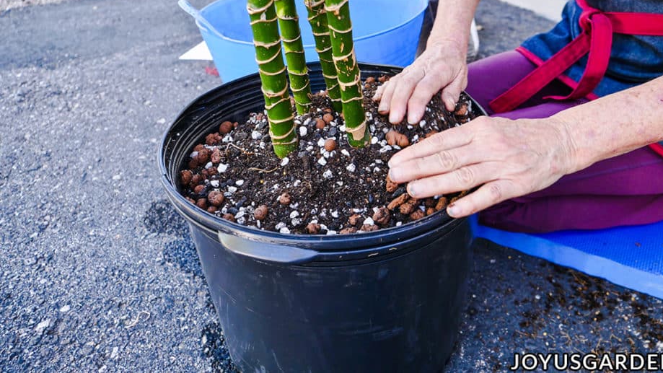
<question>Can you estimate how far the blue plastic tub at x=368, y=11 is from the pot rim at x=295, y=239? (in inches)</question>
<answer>roughly 28.0 inches</answer>
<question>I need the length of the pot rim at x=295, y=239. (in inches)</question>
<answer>roughly 13.0 inches</answer>
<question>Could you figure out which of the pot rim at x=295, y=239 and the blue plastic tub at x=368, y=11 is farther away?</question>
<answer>the blue plastic tub</answer>
